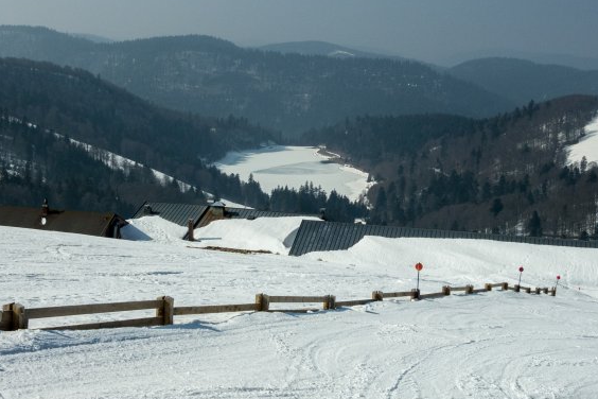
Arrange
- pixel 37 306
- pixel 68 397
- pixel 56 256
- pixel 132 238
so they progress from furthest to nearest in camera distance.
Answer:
1. pixel 132 238
2. pixel 56 256
3. pixel 37 306
4. pixel 68 397

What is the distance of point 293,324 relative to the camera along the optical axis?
16169 mm

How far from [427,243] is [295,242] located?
10296 mm

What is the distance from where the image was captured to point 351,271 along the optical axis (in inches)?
1496

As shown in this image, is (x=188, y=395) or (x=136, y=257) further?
(x=136, y=257)

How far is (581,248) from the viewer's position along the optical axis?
52.8 metres

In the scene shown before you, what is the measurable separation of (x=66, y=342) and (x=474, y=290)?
20.3m

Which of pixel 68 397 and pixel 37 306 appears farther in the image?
pixel 37 306

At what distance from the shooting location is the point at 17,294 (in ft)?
65.8

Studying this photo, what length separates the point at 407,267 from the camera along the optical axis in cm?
4712

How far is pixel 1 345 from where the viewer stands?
11134 millimetres

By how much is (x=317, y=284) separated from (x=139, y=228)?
1445 inches

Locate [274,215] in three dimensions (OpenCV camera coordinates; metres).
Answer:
(-2.31, 1.57, 64.32)

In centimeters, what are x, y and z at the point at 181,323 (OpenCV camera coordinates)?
(-250, 265, 1479)

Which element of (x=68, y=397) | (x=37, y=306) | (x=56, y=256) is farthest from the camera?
(x=56, y=256)

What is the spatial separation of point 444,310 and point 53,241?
25.8 metres

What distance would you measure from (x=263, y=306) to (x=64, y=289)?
27.8ft

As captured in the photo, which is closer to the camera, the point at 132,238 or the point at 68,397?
the point at 68,397

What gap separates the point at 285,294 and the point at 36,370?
1471 cm

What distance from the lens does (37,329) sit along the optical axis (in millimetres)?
12462

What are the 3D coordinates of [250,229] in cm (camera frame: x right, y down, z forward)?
(-401, 255, 5747)

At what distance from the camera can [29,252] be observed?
106ft

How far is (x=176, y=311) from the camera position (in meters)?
14.5
